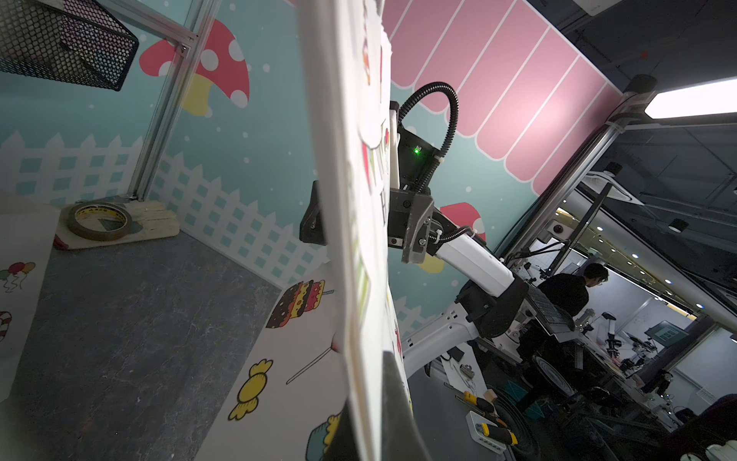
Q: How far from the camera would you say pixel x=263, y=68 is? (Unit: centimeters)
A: 67.1
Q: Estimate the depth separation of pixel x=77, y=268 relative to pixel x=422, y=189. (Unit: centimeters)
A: 13.8
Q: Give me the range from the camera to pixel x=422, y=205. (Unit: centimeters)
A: 25.6
